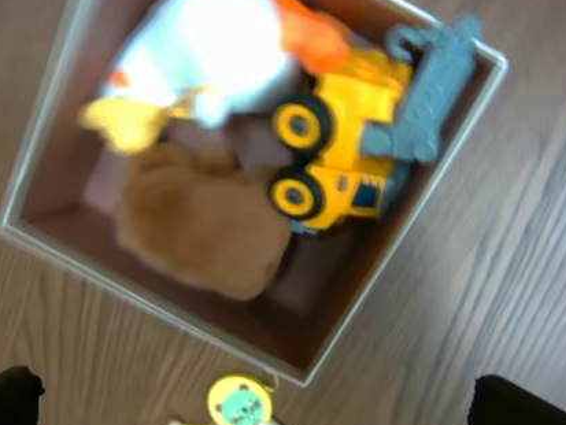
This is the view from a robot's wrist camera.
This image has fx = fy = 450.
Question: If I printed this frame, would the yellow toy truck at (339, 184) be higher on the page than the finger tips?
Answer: yes

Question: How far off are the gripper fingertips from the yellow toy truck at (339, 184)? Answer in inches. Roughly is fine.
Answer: 6 inches

